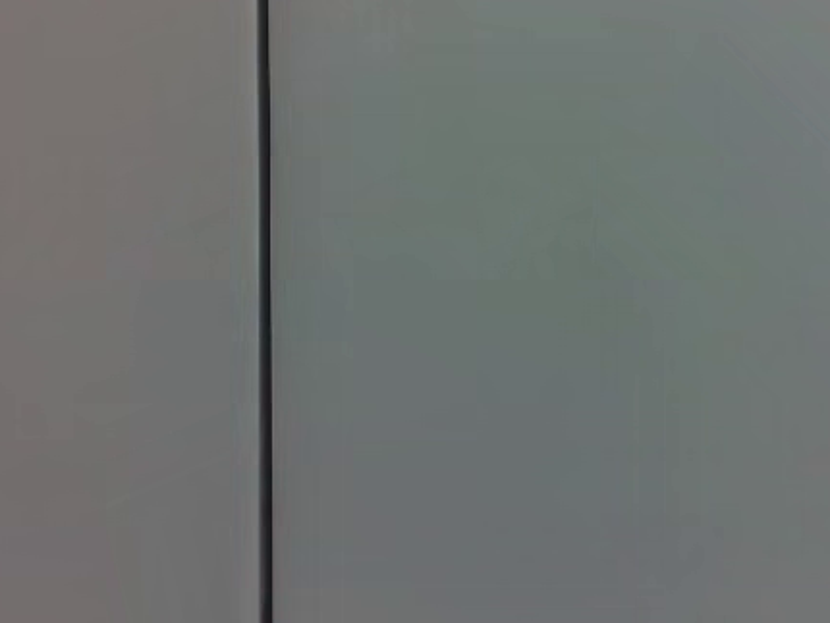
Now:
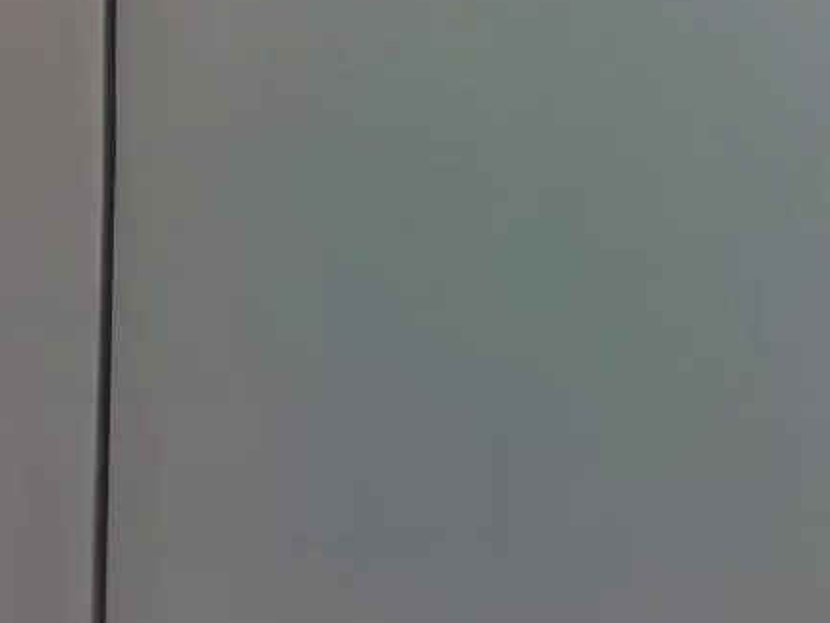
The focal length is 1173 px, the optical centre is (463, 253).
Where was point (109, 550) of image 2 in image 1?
[275, 525]
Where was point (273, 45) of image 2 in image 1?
[420, 31]
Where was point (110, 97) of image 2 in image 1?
[265, 87]
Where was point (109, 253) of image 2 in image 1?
[267, 238]
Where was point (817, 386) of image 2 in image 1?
out of view
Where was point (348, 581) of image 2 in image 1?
[506, 558]
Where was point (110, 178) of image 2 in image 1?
[267, 165]
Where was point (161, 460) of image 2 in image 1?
[322, 438]
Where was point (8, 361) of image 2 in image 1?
[177, 343]
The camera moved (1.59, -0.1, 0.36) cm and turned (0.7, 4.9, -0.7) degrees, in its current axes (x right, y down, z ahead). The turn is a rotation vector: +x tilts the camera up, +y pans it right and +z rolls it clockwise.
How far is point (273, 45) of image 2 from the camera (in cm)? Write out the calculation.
Same point in image 1: (420, 31)
Lens distortion: small
With the camera's turn undone = (420, 31) rotated by (-0.7, -4.9, 0.7) degrees = (322, 43)
Disparity in x = 322 - 273 = 49 px
Pixels from centre = 322 - 463 = -141 px
Depth = (focal length * move right - pixels from centre * move ahead) / disparity = (1173 * 1.59 - (-141) * 0.36) / 49 = (1865.07 - (-50.76)) / 49 = 1915.83 / 49 = 39.1 cm
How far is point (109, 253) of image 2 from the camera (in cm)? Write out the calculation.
Same point in image 1: (267, 238)
Lens distortion: small
With the camera's turn undone = (267, 238) rotated by (-0.7, -4.9, 0.7) degrees = (162, 249)
Disparity in x = 162 - 109 = 53 px
Pixels from centre = 162 - 463 = -301 px
Depth = (focal length * move right - pixels from centre * move ahead) / disparity = (1173 * 1.59 - (-301) * 0.36) / 53 = (1865.07 - (-108.36)) / 53 = 1973.43 / 53 = 37.2 cm
